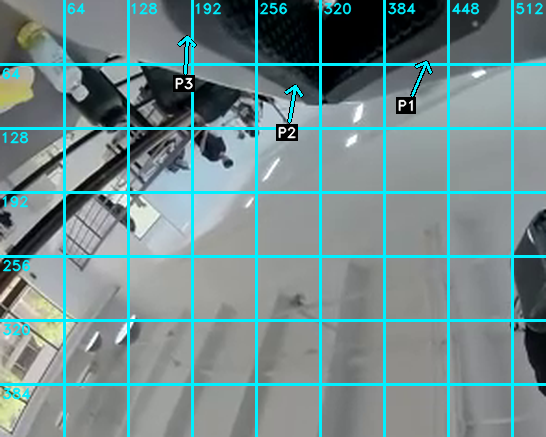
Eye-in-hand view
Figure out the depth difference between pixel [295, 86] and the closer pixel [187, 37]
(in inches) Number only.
0.9
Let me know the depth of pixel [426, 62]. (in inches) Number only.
2.4
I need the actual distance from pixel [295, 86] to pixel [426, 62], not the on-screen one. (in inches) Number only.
1.5
